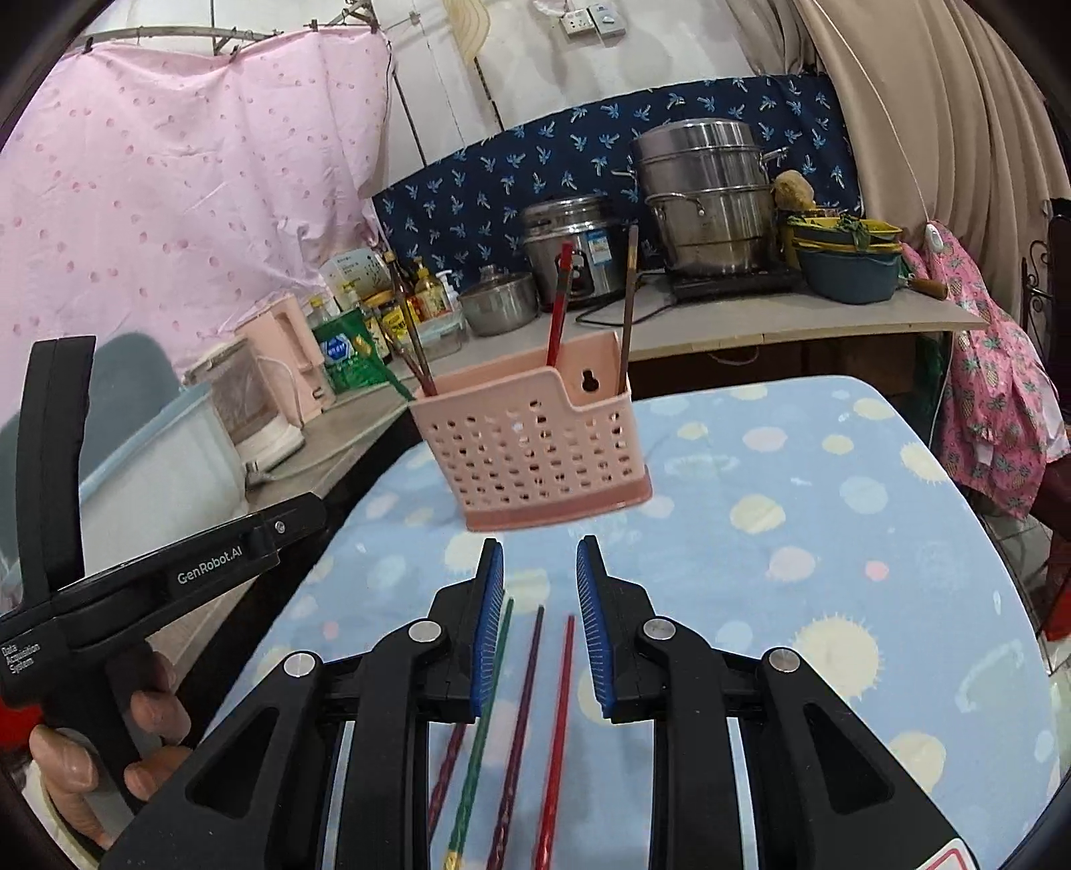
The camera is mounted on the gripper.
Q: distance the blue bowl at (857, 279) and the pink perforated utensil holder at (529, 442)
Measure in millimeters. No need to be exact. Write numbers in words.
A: six hundred sixty-two millimetres
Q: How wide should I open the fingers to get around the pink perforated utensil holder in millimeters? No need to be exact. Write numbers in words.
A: one hundred eighty millimetres
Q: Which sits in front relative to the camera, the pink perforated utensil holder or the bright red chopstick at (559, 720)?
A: the bright red chopstick
